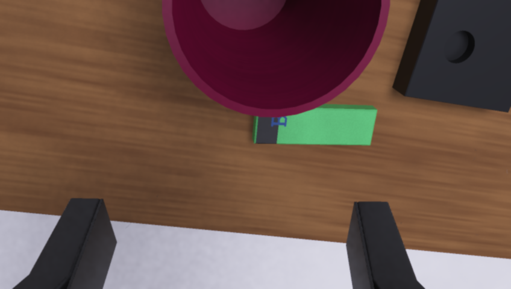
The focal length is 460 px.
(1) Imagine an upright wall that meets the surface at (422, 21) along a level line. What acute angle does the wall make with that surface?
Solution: 0°.
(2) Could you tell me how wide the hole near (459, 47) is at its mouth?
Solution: 1.8 cm.
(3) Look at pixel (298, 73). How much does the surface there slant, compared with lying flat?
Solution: 83°.
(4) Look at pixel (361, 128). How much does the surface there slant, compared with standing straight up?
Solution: 90°.
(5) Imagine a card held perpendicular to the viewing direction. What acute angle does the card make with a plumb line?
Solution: 64°.
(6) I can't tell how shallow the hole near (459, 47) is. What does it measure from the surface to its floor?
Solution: 0.6 cm.
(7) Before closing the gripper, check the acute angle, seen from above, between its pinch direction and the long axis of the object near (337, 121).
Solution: 5°.
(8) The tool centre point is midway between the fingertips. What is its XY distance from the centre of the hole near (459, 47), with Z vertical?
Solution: 13.6 cm.
